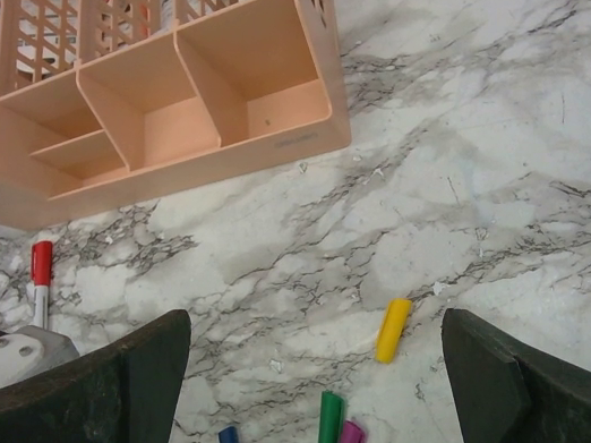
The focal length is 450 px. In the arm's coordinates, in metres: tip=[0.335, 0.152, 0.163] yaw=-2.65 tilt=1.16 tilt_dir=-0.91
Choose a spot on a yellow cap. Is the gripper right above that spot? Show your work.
Yellow cap: pixel (392, 330)
Going straight down, the gripper lands at: (405, 345)
Error right in the image ≈ -0.005 m
Error up in the image ≈ 0.010 m
Image right, in the arm's axes = (cos(yaw), sin(yaw)) = (cos(-2.65), sin(-2.65)) = (-0.882, -0.472)
Image up, in the arm's axes = (-sin(yaw), cos(yaw)) = (0.472, -0.882)
Move = error right * image right + error up * image up = -0.005 * (-0.882, -0.472) + 0.010 * (0.472, -0.882) = (0.009, -0.006) m
New position = tip + move = (0.335, 0.152) + (0.009, -0.006) = (0.344, 0.146) m
Distance to move = sqrt(0.009^2 + (-0.006)^2) = 0.011 m
Lined up (within 0.02 m)? 0.011 < 0.02, so yes
